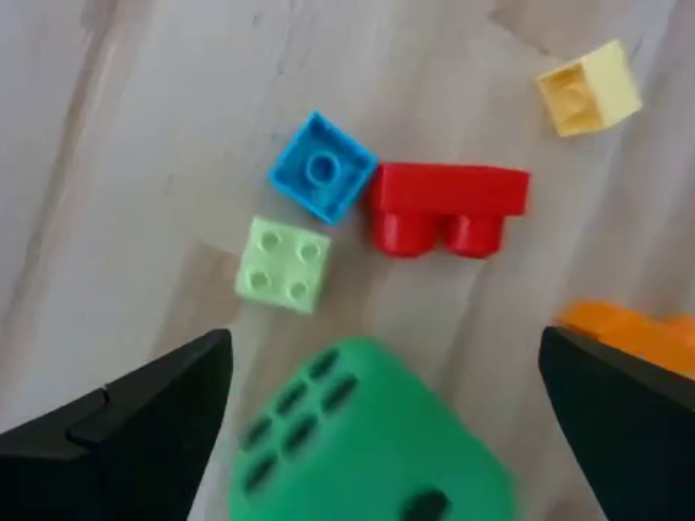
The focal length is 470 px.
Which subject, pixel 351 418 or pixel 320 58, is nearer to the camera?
pixel 351 418

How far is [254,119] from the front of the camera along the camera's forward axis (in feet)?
0.643

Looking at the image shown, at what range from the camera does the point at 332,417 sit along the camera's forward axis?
0.504 ft

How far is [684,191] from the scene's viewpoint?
24.7cm

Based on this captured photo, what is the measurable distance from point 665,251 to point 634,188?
0.040 meters

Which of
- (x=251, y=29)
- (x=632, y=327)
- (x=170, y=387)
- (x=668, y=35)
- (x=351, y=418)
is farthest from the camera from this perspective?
(x=668, y=35)

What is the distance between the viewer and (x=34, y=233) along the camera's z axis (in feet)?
0.600

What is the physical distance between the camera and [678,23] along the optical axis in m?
0.235

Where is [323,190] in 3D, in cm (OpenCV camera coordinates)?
(-0.9, -2.8, 18.6)

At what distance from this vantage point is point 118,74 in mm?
183

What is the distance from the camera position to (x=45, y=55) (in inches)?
6.95

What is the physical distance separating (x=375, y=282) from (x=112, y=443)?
16.1 centimetres

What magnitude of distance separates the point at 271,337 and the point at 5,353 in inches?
4.17

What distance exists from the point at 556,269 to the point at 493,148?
70mm

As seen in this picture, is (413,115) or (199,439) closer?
(199,439)

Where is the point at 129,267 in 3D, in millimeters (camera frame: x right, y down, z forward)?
(-89, 3, 192)

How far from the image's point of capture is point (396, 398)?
0.490ft
